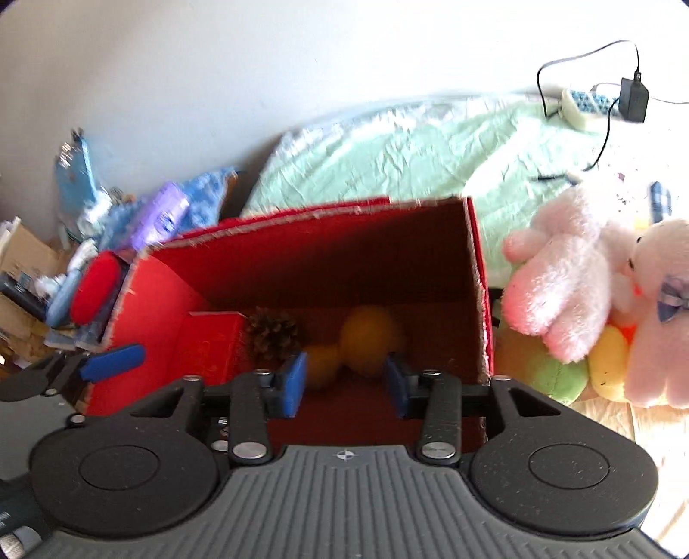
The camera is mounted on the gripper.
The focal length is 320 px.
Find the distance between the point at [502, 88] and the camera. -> That's 0.456 m.
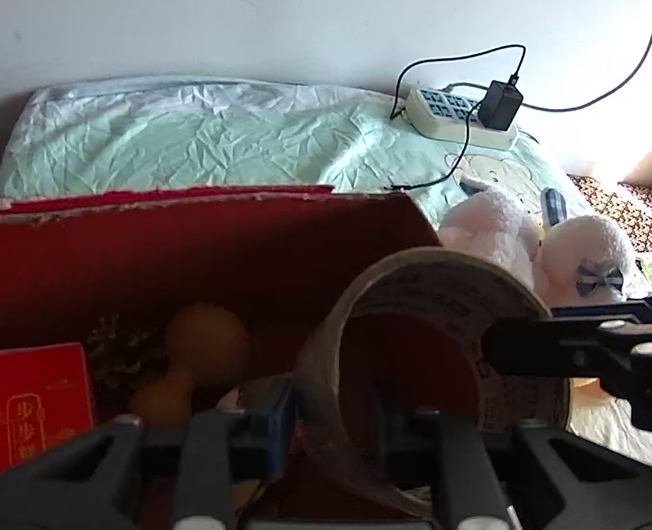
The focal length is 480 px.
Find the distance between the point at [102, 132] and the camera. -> That's 0.498 m.
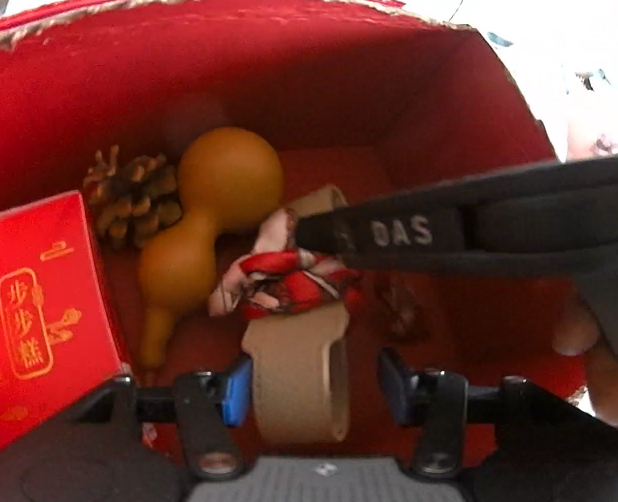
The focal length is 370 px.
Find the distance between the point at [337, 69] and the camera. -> That's 0.183 m.
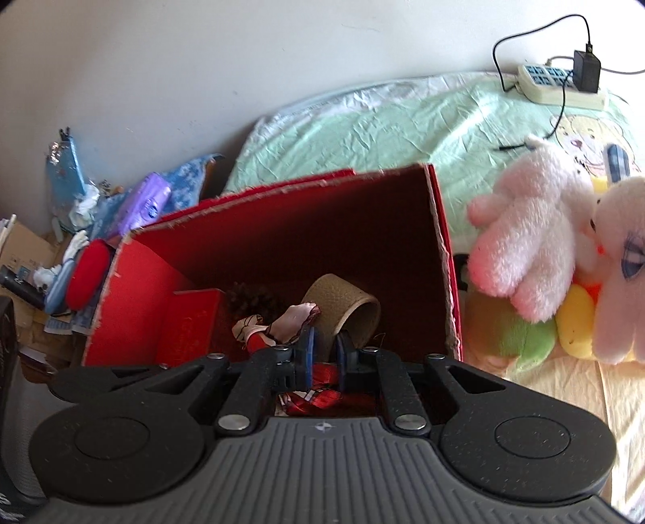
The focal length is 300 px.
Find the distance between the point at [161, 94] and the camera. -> That's 0.548 m.
